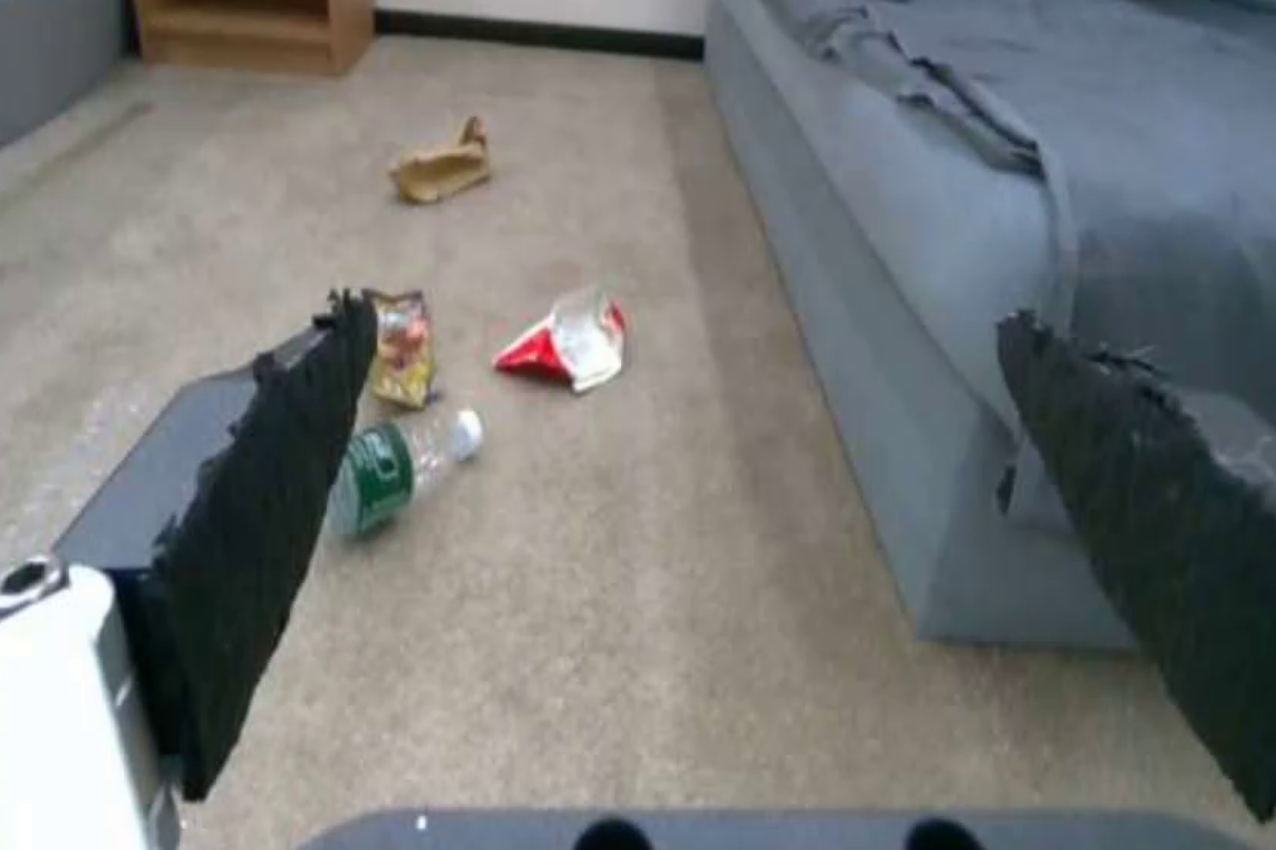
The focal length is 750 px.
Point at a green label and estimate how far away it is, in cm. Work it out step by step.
Position in the image: (378, 453)
Endpoints: (357, 479), (413, 473)
Apparent size = √((413 − 357)² + (479 − 473)²) = 56 px
True size ≈ 4.7 cm
Depth = focal length × true size / apparent size = 750 × 4.7 / 56 = 62.9 cm
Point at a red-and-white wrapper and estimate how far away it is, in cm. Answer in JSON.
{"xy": [577, 345], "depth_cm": 85.8}
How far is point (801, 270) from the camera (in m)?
0.952
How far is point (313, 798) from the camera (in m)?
0.482
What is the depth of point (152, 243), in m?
0.987
